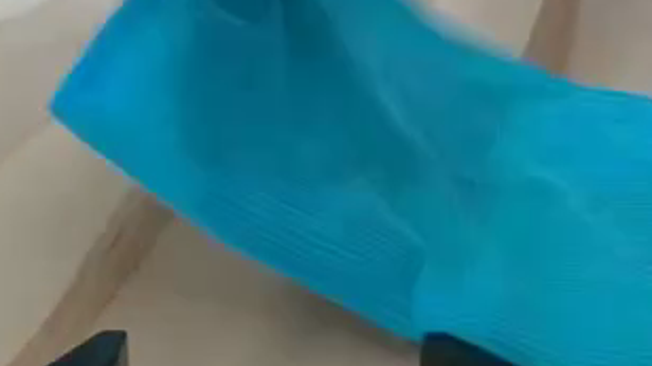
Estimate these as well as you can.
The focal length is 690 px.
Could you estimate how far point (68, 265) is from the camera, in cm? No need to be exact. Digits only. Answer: 17
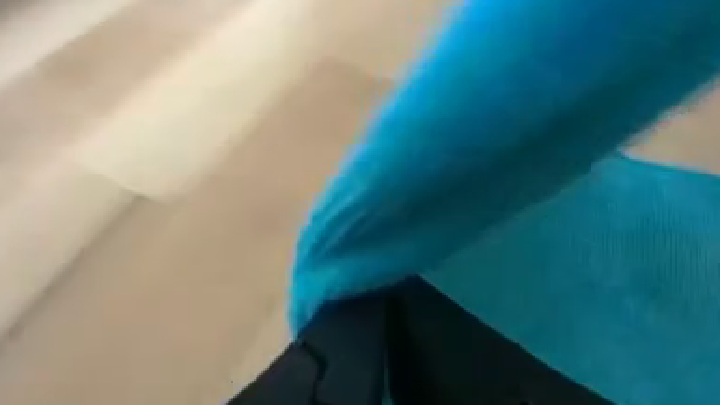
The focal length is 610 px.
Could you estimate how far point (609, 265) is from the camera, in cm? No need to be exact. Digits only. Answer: 18
